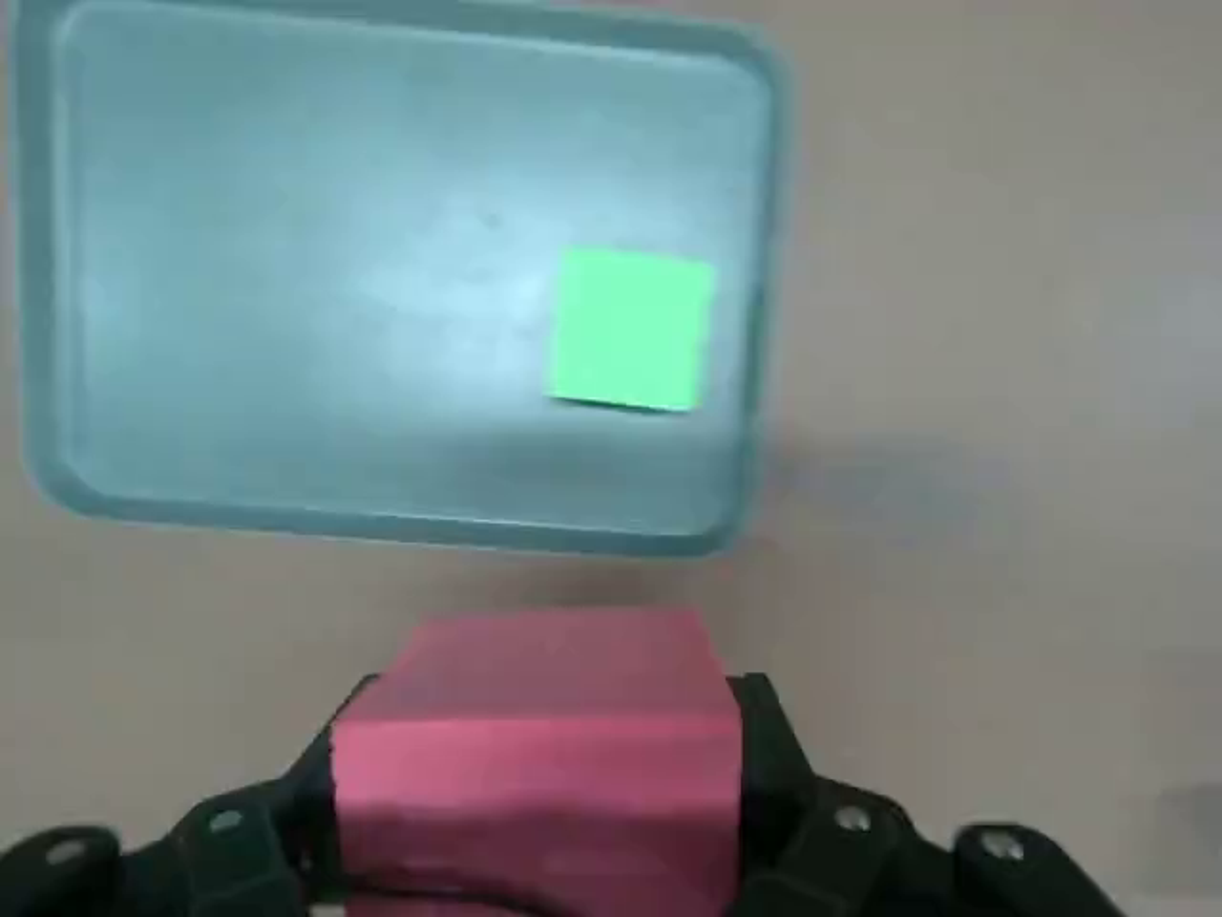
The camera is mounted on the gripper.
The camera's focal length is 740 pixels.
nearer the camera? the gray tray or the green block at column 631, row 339 green block
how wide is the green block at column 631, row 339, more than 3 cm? yep
